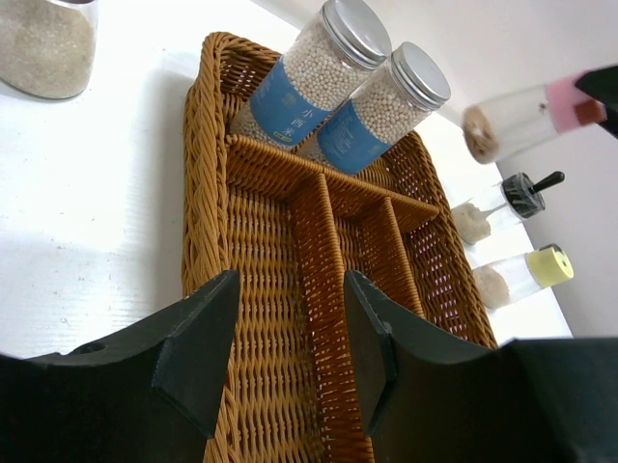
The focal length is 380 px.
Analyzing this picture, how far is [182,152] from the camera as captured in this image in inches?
12.47

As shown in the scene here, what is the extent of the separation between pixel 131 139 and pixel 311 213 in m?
0.155

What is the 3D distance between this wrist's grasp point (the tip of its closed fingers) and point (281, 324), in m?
0.150

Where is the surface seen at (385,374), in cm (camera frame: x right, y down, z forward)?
(1.8, 2.9, 8.0)

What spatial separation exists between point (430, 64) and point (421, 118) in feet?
0.145

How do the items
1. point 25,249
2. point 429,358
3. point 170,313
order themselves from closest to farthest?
point 429,358, point 170,313, point 25,249

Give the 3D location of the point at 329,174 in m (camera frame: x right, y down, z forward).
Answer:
(0.024, -0.054, 0.325)

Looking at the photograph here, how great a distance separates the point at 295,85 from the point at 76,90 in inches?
6.34

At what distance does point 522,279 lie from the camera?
474 millimetres

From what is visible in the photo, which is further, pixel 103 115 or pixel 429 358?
pixel 103 115

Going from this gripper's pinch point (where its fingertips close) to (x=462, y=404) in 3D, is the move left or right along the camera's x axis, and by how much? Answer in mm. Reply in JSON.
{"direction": "right", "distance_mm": 26}

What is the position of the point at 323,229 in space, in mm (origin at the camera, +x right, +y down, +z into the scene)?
(18, -6, 303)

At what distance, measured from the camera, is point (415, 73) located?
0.278 meters

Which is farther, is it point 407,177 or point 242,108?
point 407,177

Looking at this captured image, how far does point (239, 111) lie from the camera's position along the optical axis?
337 mm

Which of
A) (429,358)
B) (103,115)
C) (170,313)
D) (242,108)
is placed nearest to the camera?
(429,358)

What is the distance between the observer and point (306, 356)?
0.291m

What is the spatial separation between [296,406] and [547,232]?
0.732 meters

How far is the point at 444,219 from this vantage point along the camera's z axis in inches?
16.35

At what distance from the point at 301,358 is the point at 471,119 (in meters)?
0.277

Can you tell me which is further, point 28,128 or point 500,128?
point 500,128

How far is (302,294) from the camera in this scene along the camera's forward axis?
31.5cm

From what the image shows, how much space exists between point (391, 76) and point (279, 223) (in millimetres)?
150

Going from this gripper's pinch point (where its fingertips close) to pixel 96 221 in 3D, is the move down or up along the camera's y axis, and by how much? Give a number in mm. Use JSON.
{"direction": "up", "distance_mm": 27}

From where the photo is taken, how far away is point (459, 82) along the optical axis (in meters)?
0.709

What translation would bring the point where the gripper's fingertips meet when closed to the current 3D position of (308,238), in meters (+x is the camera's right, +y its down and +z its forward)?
(0.010, -0.015, 0.169)

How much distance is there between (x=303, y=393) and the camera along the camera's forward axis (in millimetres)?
276
